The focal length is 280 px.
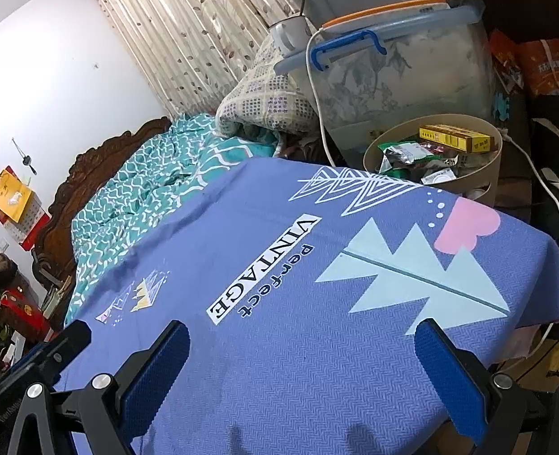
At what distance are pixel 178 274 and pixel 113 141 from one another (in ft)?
7.298

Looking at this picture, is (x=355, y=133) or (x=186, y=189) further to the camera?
(x=186, y=189)

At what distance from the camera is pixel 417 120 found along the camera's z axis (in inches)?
16.53

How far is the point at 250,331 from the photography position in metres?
0.247

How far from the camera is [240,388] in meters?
0.201

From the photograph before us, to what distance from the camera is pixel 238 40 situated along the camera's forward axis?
1.328 meters

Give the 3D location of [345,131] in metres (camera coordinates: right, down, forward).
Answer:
(0.154, -0.233, 0.624)

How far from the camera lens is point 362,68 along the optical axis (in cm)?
45.7

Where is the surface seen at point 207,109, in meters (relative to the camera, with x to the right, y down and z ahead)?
(-0.586, -0.944, 2.026)

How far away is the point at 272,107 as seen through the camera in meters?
0.681

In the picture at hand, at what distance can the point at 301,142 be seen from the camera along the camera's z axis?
793mm

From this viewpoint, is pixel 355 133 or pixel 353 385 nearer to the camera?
pixel 353 385

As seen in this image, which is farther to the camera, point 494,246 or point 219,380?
point 219,380

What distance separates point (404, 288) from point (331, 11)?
0.578m

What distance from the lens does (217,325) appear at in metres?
0.279

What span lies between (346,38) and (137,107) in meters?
2.411

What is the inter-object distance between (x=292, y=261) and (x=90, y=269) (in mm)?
1033

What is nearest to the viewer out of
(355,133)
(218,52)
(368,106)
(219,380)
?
(219,380)

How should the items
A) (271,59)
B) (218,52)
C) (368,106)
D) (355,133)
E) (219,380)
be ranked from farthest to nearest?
(218,52) > (271,59) > (355,133) > (368,106) > (219,380)

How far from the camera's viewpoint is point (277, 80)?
2.229 feet

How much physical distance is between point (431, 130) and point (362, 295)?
30.7 centimetres

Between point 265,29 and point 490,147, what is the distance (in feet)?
4.346

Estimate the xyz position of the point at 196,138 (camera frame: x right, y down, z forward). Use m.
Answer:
(-0.560, -0.595, 1.729)
